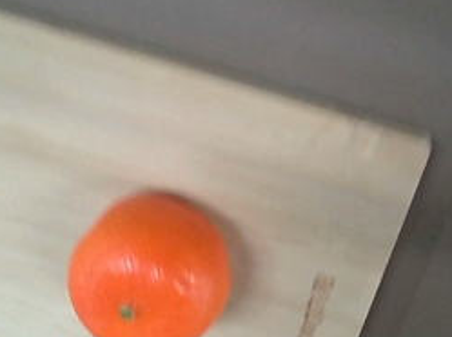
How wide does the hand have to open to take the orange? Answer: 0.076 metres.
Checking: how far is the orange from my camera right now? Answer: 0.310 metres.
